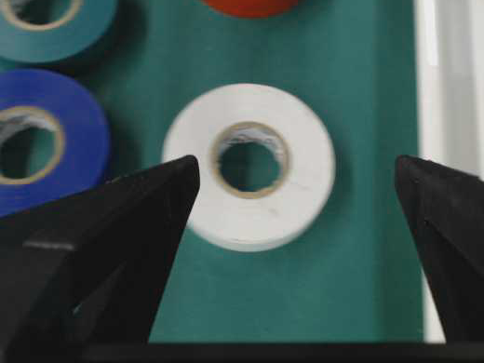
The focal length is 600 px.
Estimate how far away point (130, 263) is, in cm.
12.7
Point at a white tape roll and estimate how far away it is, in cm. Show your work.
Pixel: (238, 221)
Opposite edges: (222, 87), (284, 243)
Size in pixels = sqrt((284 - 222)^2 + (243 - 87)^2) = 168 px
Physical size: about 7.6 cm
Distance from the camera = focal length * physical size / size in pixels = 600 * 7.6 / 168 = 27.1 cm
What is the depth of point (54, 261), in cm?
8.3
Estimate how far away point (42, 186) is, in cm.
25.6
